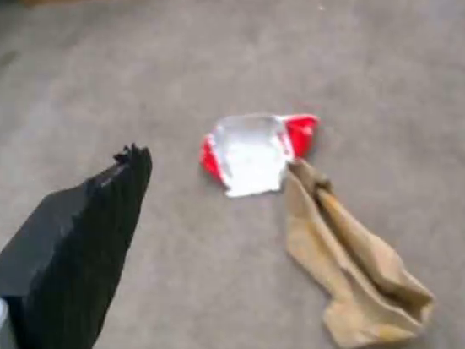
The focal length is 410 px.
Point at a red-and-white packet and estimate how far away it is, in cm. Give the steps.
Location: (256, 151)
Edge pixels: (200, 155), (306, 155)
Size in the image = 306 - 200 = 106 px
Real size ≈ 14.0 cm
Distance = focal length * real size / size in the image = 410 * 14.0 / 106 = 54.2 cm
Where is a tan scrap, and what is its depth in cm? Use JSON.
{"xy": [352, 265], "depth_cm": 38.7}
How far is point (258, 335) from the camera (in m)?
0.397
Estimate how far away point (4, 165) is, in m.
0.633
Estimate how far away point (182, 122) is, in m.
0.637
